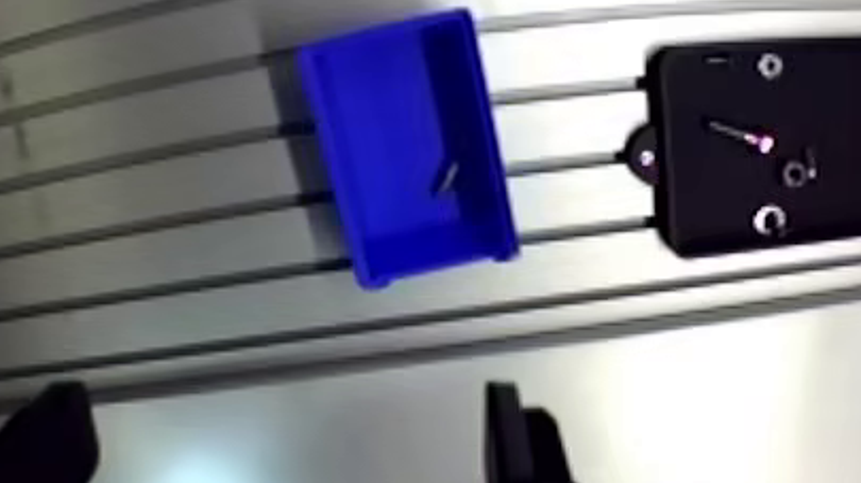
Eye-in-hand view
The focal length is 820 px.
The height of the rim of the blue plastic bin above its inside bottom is 7.0 cm.
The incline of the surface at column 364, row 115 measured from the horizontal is 3 degrees.
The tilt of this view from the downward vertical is 16 degrees.
